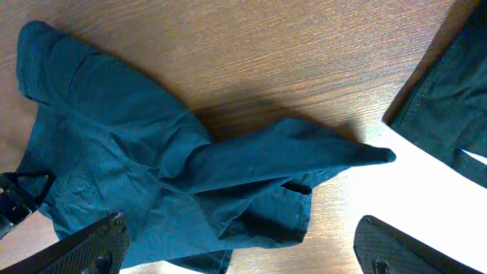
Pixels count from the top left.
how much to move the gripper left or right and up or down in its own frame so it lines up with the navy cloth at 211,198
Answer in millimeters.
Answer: 34 millimeters left and 109 millimeters down.
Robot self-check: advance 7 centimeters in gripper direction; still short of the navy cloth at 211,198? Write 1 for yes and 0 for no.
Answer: 1
